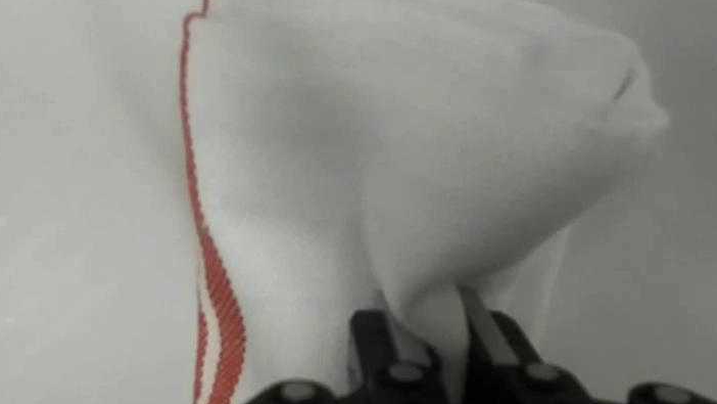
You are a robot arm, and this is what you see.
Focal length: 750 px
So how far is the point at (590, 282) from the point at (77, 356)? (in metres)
around 0.153 metres

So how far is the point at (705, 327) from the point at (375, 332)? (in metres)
around 0.083 metres

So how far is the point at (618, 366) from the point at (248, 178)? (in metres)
around 0.102 metres

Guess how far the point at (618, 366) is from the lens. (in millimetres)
around 189 millimetres

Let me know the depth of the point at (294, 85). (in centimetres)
around 16.1 centimetres

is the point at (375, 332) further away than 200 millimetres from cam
no

